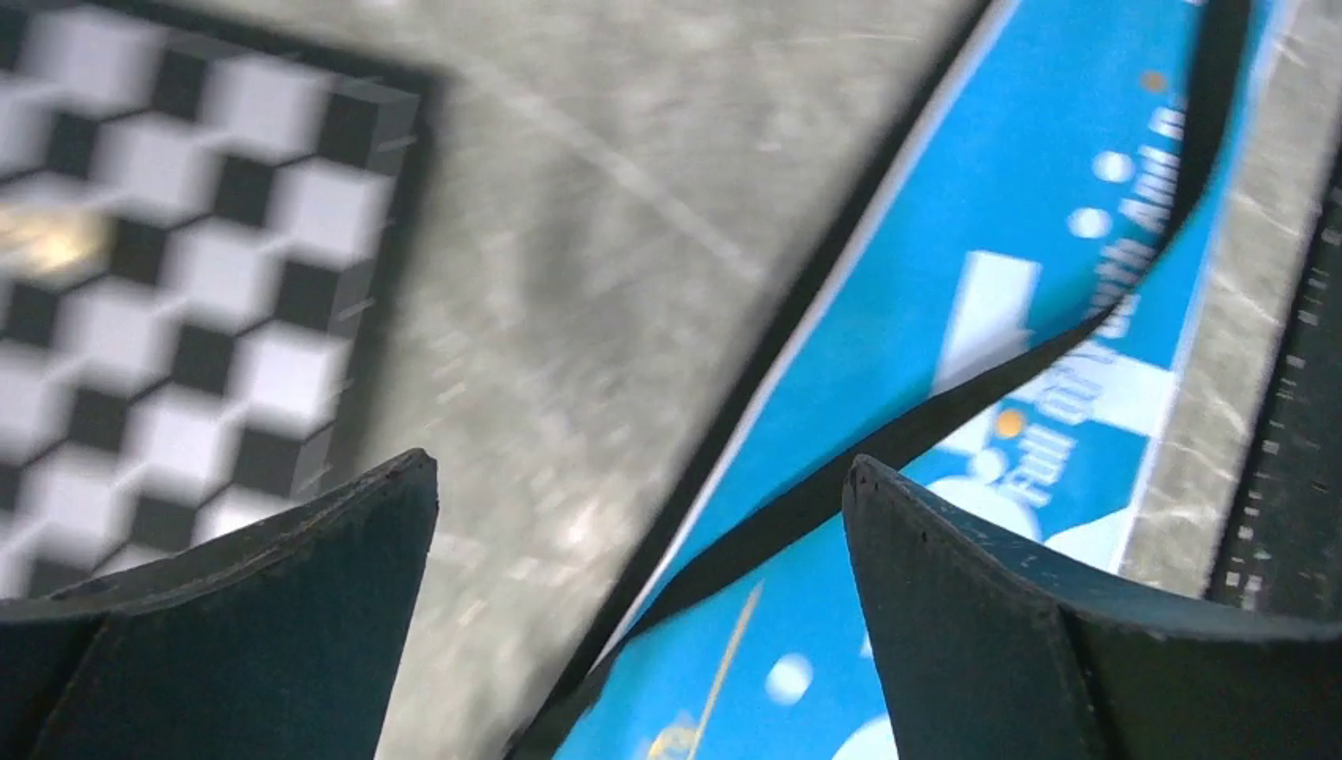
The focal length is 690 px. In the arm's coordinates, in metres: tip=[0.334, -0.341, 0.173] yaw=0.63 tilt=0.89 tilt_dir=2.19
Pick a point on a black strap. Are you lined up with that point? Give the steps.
Black strap: pixel (785, 521)
Spot straight below the gripper: (651, 425)
Offset right in the picture ≈ 0.056 m
Offset up in the picture ≈ -0.037 m
Picture right, in the arm's axes = (cos(yaw), sin(yaw)) = (cos(0.63), sin(0.63)) = (0.808, 0.589)
Picture up, in the arm's axes = (-sin(yaw), cos(yaw)) = (-0.589, 0.808)
Move = offset right × picture right + offset up × picture up = 0.056 × (0.808, 0.589) + (-0.037) × (-0.589, 0.808) = (0.067, 0.003) m
Goal = tip + move = (0.334, -0.341) + (0.067, 0.003) = (0.401, -0.338) m
Length of the move = √(0.067² + 0.003²) = 0.067 m
Lined up (within 0.02 m)? 0.067 ≥ 0.02, so no
